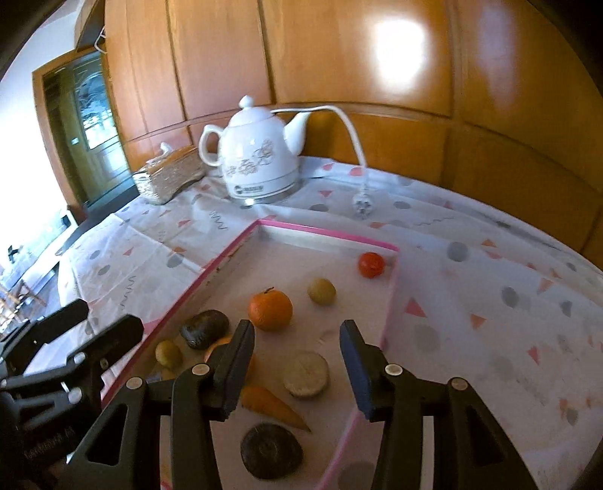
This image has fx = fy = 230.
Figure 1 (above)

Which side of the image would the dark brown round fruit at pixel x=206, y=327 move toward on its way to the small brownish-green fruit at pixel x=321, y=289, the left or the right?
right

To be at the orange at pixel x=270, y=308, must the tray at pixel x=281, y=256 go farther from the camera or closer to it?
closer

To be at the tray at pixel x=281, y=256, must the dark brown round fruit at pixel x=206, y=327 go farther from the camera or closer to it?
farther

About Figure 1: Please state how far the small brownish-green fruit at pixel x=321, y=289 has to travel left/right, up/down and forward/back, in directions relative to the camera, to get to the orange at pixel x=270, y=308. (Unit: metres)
left by 0.045 m, down by 0.012 m, back by 0.029 m

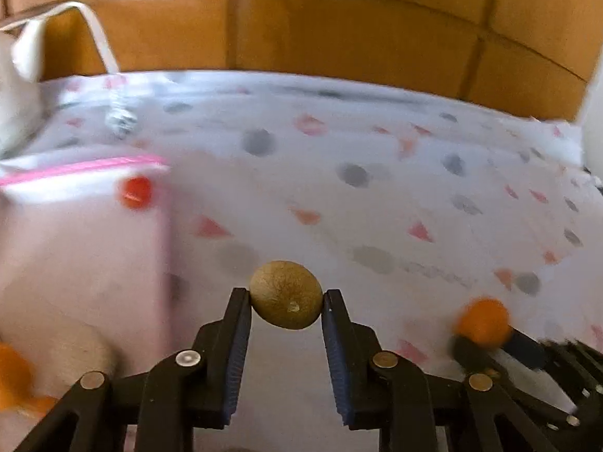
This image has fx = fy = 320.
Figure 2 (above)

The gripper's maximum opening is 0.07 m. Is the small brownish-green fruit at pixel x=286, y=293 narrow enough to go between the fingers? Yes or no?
yes

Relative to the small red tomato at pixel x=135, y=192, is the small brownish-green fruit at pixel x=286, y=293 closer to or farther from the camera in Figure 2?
closer

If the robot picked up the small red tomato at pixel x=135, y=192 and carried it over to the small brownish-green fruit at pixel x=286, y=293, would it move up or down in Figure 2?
down

